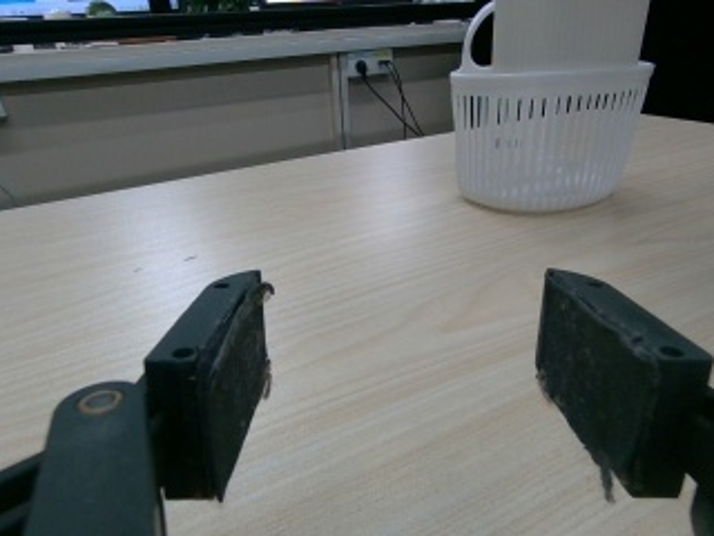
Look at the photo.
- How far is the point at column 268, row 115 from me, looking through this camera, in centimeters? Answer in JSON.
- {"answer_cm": 162.7}
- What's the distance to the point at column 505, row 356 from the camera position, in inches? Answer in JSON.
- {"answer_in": 8.4}
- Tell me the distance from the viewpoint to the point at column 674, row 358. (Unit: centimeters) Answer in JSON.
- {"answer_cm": 6.8}
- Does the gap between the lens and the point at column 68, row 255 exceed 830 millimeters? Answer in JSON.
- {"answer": false}
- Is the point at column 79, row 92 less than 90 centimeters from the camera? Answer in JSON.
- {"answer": false}
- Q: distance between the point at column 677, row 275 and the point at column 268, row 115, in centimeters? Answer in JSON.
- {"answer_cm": 153.2}
